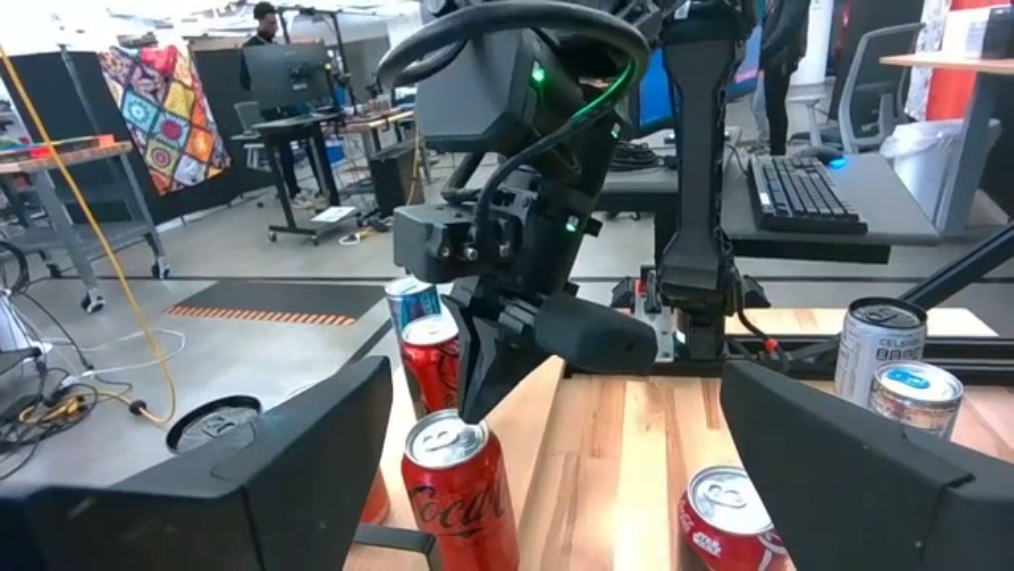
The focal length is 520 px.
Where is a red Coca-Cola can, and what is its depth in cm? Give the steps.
Pixel: (457, 490)
Edges: (410, 502), (505, 485)
Apparent span = √((505 - 410)² + (502 - 485)²) = 97 px
Physical span ≈ 6.0 cm
Depth = focal length · physical span / apparent span = 520 · 6.0 / 97 = 32.2 cm
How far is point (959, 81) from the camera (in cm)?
286.1
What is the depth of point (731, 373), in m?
0.104
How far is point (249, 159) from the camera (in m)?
5.265
